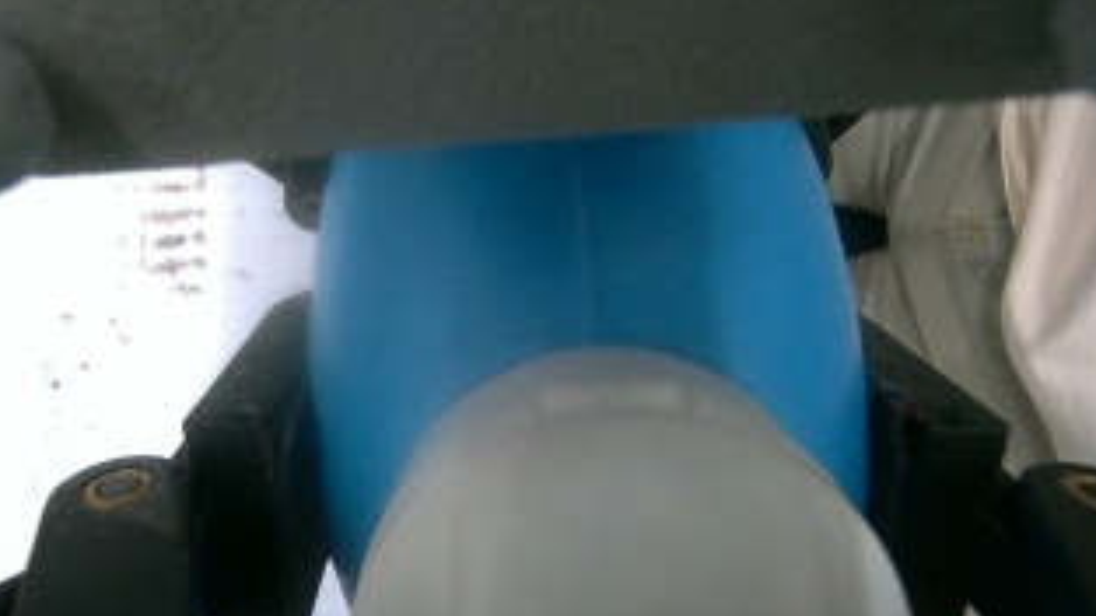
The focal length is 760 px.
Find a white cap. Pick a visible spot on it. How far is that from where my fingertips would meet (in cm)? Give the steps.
Where the fingertips would meet: pixel (552, 335), depth ≈ 11.2 cm
White cap: pixel (625, 561), depth ≈ 5.3 cm
Ahead = object depth − fingertip depth = 5.3 − 11.2 = -5.9 cm
Right of the fingertips ≈ -0.1 cm
Down from the fingertips ≈ 1.2 cm
Distance = √(ahead² + right² + down²) = √((-5.9)² + (-0.1)² + 1.2²) = 6.0 cm
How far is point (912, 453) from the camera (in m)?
0.073
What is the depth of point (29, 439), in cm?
34.9
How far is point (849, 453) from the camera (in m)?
0.077
